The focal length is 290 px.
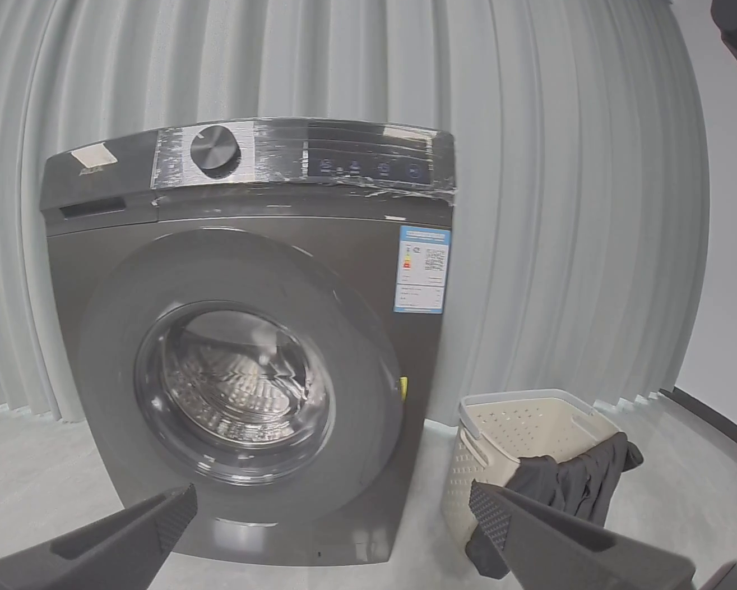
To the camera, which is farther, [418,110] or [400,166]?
[418,110]

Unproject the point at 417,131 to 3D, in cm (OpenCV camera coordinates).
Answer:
(6.6, -20.7, 35.4)

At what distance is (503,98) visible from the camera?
2.963ft

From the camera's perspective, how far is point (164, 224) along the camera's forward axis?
31.3 cm

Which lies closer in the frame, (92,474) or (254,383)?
(254,383)

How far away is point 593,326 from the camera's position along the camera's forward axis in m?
1.24

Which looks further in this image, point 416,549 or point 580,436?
point 580,436

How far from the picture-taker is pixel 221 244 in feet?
1.00

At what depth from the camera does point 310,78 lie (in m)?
0.78

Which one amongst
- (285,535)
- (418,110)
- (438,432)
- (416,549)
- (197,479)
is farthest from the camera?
(438,432)

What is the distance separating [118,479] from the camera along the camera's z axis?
1.178ft

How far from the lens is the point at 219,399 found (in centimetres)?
43.7

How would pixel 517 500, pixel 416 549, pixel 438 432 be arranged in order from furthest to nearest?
pixel 438 432
pixel 416 549
pixel 517 500

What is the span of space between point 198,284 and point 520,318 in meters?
1.06

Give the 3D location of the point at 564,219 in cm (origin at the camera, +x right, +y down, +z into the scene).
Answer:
(76.0, -30.9, 104.2)

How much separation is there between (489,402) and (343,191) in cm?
63.3

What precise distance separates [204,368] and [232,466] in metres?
0.18

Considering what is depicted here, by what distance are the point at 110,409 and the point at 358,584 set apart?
62.1 cm

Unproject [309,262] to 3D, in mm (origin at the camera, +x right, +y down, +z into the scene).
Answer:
(-64, -36, 318)

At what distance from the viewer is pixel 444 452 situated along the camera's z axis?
0.96 meters

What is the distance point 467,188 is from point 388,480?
3.003 ft

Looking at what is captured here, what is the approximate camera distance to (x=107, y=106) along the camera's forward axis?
0.63 metres

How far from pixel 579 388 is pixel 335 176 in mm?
1565
